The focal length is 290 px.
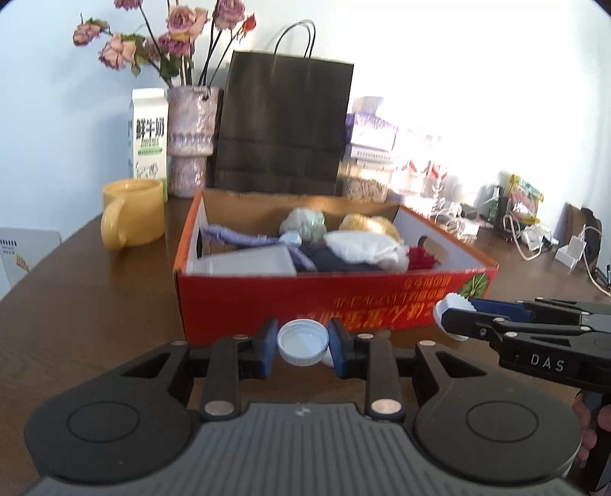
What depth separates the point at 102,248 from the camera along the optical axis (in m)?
0.33

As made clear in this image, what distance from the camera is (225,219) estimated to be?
0.40 meters

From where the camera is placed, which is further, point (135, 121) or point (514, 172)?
point (514, 172)

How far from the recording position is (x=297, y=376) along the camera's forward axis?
20.5 centimetres

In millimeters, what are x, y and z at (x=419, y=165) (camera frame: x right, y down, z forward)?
(296, -226, 658)

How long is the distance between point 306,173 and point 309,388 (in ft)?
1.53

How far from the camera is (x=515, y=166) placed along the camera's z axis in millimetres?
731

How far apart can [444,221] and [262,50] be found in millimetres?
606

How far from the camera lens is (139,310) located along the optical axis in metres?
0.24

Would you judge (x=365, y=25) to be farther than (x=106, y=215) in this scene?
Yes

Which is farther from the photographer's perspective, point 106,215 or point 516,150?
point 516,150

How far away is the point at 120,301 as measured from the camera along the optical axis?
24.4 cm

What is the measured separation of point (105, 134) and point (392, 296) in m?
0.77

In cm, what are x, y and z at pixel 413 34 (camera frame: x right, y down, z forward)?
(29.0, -58.1, 54.0)

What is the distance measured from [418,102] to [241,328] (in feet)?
2.34

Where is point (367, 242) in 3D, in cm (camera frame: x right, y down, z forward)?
(6.8, -1.3, 29.6)

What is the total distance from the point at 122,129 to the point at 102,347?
63.3 centimetres

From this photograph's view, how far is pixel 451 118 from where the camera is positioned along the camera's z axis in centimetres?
65.3

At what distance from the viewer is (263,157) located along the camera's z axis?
55.9cm

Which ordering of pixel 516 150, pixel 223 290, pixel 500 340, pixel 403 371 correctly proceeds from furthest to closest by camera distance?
pixel 516 150, pixel 223 290, pixel 500 340, pixel 403 371

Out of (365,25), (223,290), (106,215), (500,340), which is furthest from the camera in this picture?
(365,25)

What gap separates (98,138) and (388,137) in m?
0.73

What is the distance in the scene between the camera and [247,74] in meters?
0.48
